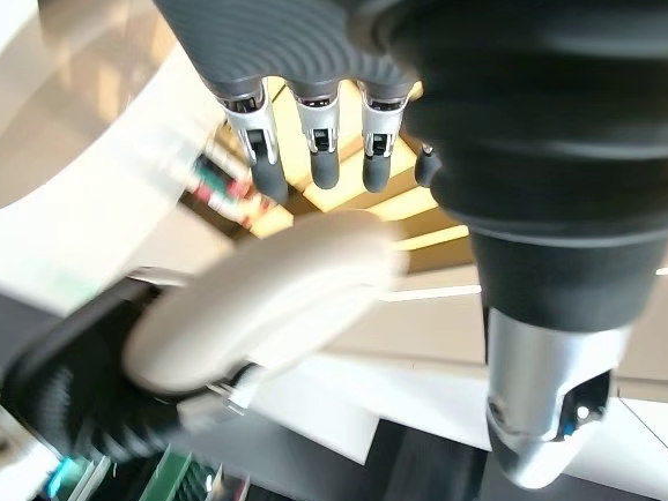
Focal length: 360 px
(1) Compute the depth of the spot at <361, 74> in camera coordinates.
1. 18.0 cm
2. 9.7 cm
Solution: 2
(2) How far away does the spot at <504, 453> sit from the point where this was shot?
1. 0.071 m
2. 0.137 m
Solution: 2
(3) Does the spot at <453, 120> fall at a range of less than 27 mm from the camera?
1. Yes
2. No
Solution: 2
